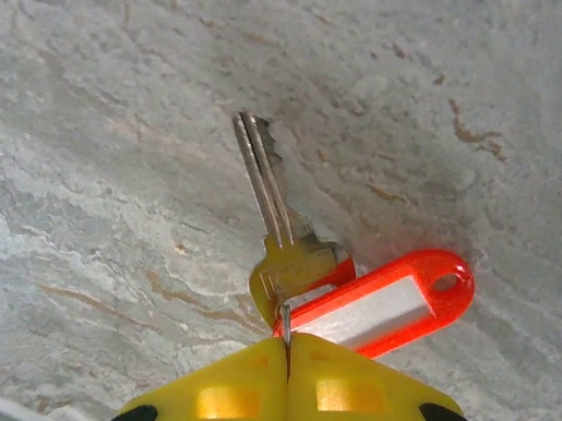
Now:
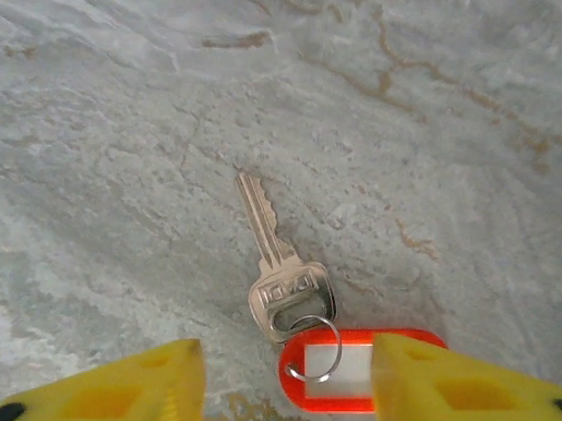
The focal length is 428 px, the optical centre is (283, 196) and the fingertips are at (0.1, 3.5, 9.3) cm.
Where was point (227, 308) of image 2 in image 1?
[222, 213]
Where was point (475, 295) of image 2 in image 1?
[550, 207]
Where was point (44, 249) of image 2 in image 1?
[1, 143]
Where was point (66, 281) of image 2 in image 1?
[39, 180]
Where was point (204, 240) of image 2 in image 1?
[179, 131]
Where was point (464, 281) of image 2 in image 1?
[540, 191]
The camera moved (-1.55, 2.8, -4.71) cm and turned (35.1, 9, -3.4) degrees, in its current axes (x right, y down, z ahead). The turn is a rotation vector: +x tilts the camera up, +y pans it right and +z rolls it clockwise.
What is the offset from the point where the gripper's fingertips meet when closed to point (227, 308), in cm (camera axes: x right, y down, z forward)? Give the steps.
Same point in image 1: (222, 213)
Lens distortion: small
Without the rotation = (222, 213) rotated by (-35.1, -9, 3.4) degrees = (112, 524)
Parallax in y = 524 - 308 = 216 px
Pixels from centre = 524 - 196 = 328 px
Depth = (focal length * move down - pixels from centre * move ahead) / parallax = (428 * 2.8 - 328 * (-4.71)) / 216 = (1198.4 - (-1544.88)) / 216 = 2743.28 / 216 = 12.7 cm
Right of the camera = (x - centre x) * depth / focal length = (227 - 283) * 12.7 / 428 = -1.7 cm
Down from the camera = (y - centre y) * depth / focal length = (308 - 196) * 12.7 / 428 = 3.3 cm
Offset = (right, down, depth) - fingertips = (-1.7, 3.3, 12.7) - (0.1, 3.5, 9.3) = (-1.8, -0.2, 3.4) cm
Would closing now pinch that exact spot? no
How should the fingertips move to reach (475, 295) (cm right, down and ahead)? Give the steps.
Same point in image 1: (550, 207)
Lens distortion: small
Without the rotation = (550, 207) rotated by (-35.1, -9, 3.4) degrees = (504, 516)
Parallax in y = 516 - 295 = 221 px
Pixels from centre = 516 - 196 = 320 px
Depth = (focal length * move down - pixels from centre * move ahead) / parallax = (428 * 2.8 - 320 * (-4.71)) / 221 = (1198.4 - (-1507.2)) / 221 = 2705.6 / 221 = 12.2 cm
Right of the camera = (x - centre x) * depth / focal length = (475 - 283) * 12.2 / 428 = 5.5 cm
Down from the camera = (y - centre y) * depth / focal length = (295 - 196) * 12.2 / 428 = 2.8 cm
Offset = (right, down, depth) - fingertips = (5.5, 2.8, 12.2) - (0.1, 3.5, 9.3) = (5.4, -0.7, 2.9) cm
Would closing now pinch that exact spot? no
